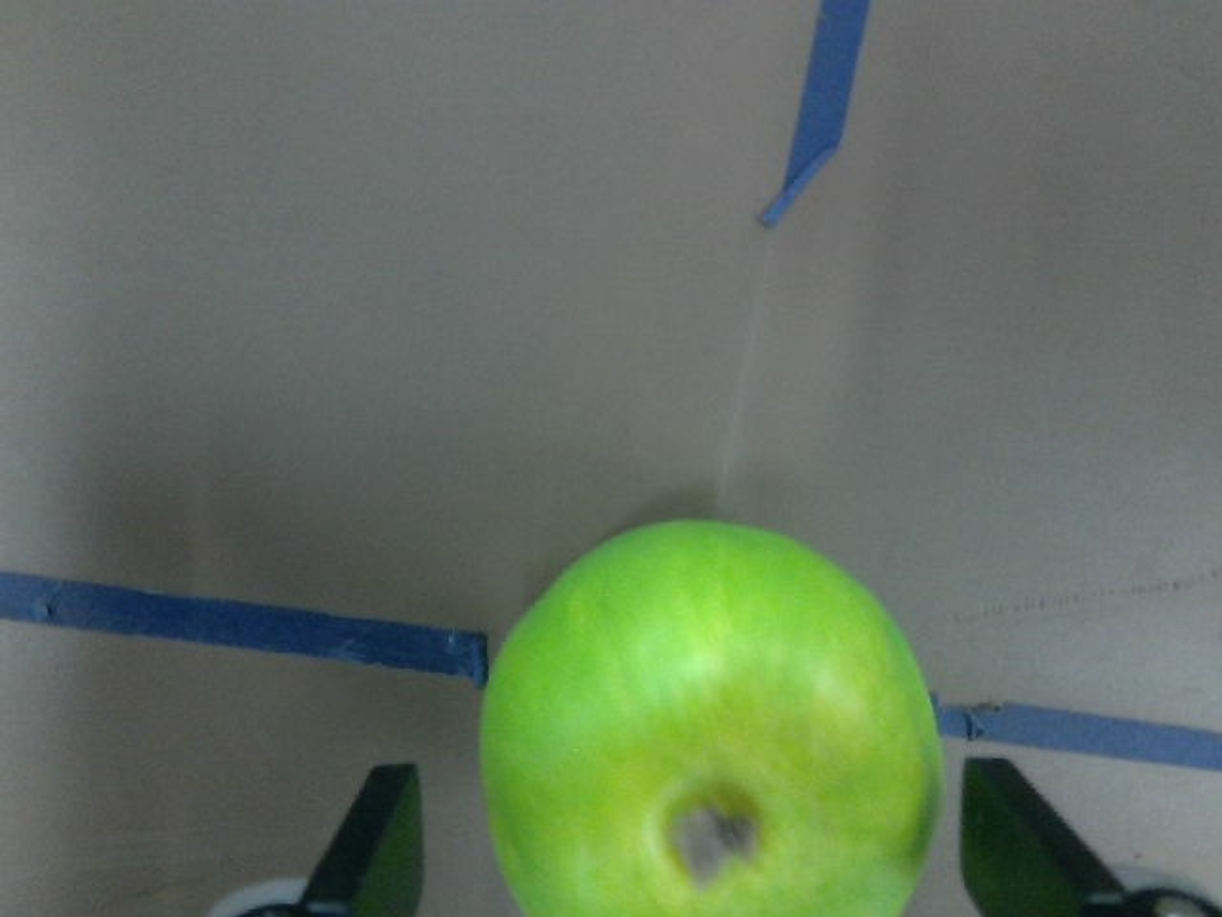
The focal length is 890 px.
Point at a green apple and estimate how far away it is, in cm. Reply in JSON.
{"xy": [711, 744], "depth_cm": 13.2}
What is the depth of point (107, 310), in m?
0.172
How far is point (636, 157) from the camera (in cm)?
17.6
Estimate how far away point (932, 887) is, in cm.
20.9
